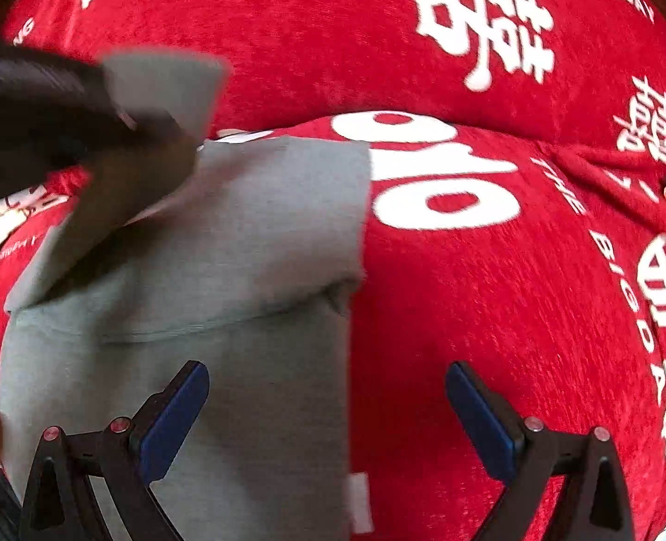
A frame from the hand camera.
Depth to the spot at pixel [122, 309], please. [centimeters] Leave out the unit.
14.3

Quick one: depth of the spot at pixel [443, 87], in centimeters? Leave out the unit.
24.3

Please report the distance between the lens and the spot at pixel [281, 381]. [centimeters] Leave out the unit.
12.5

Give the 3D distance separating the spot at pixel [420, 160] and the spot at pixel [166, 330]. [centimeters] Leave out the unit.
24.0

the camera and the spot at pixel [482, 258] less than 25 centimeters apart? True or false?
true

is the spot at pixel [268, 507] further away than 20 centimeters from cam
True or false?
false

